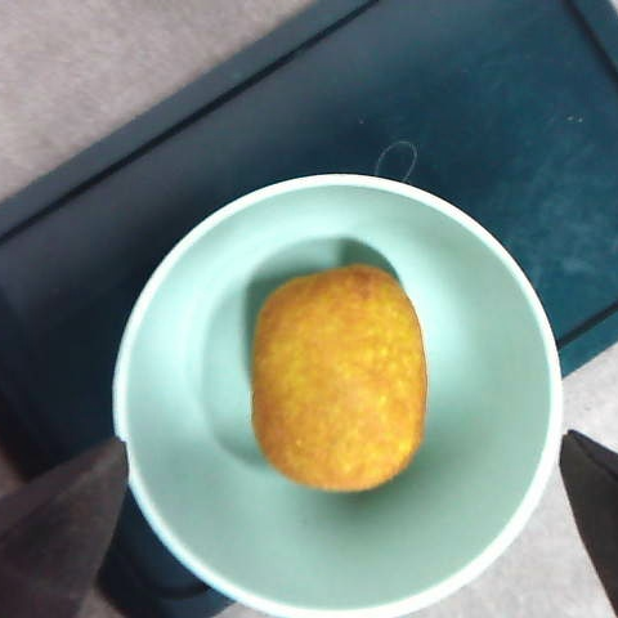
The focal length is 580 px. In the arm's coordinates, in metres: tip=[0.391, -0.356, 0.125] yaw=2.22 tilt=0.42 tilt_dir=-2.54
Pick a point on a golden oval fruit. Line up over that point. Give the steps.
Golden oval fruit: at (340, 376)
Going straight down, the gripper lands at: (347, 422)
Offset right in the picture ≈ -0.002 m
Offset up in the picture ≈ 0.013 m
Picture right, in the arm's axes = (cos(yaw), sin(yaw)) = (cos(2.22), sin(2.22)) = (-0.605, 0.797)
Picture up, in the arm's axes = (-sin(yaw), cos(yaw)) = (-0.797, -0.605)
Move = offset right × picture right + offset up × picture up = -0.002 × (-0.605, 0.797) + 0.013 × (-0.797, -0.605) = (-0.009, -0.009) m
New position = tip + move = (0.391, -0.356) + (-0.009, -0.009) = (0.382, -0.365) m
Length of the move = √((-0.009)² + (-0.009)²) = 0.013 m
Lined up before the move (within 0.02 m)? 0.013 < 0.02, so yes
